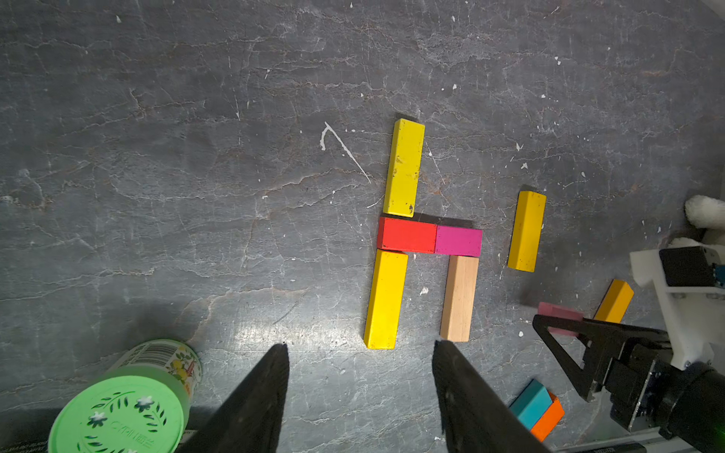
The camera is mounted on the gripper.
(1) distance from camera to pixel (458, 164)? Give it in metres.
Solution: 0.287 m.
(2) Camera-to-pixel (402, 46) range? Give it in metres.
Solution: 0.262 m.
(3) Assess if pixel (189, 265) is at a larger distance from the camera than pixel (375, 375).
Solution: No.
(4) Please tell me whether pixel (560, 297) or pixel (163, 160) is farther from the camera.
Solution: Pixel (560, 297).
